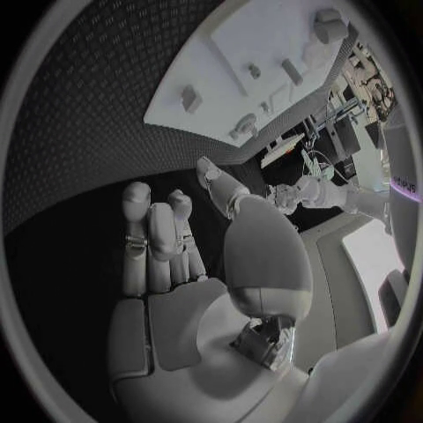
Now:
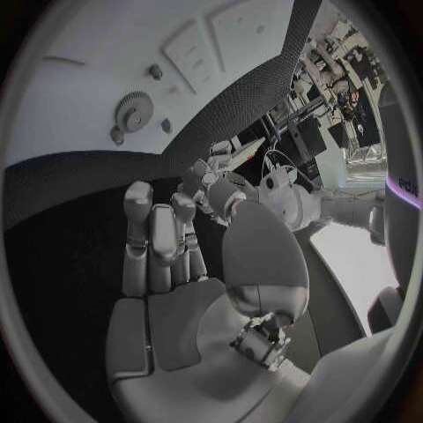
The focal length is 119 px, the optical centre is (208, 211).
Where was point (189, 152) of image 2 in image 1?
[251, 146]
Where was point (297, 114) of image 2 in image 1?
[334, 113]
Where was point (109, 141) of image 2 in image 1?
[225, 136]
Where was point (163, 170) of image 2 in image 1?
[232, 159]
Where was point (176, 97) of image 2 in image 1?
[263, 116]
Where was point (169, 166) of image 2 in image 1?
[236, 156]
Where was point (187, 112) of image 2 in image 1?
[263, 123]
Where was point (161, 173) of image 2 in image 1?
[229, 161]
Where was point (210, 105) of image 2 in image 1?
[276, 118]
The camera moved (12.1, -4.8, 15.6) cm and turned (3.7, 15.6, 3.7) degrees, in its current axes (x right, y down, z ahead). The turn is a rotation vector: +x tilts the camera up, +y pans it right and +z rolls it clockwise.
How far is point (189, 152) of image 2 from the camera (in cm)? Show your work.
In image 1: (251, 146)
Lens distortion: too large to triangulate
Depth ≈ 43.4 cm
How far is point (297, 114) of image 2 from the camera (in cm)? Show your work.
In image 1: (334, 113)
Lens distortion: too large to triangulate
Depth ≈ 75.1 cm
